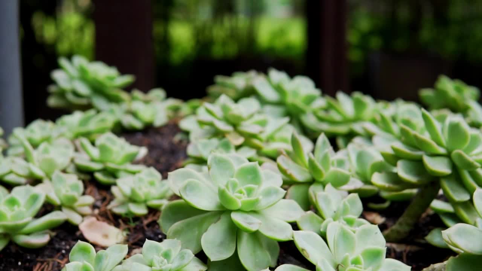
How wide does the hand have to open to take the echeveria rosette at (230, 213)? No need to be exact. Spell it out.
nine centimetres
Would you say the green leaf at (188, 232) is wider than 1.1 centimetres? (yes/no)
yes
Give me the range from the camera to the echeveria rosette at (230, 213). No need to be exact. Spell it out.
fifty-three centimetres
how far away is the succulent stem from the camera in this shot
No need to be exact. Spell it out.
sixty centimetres
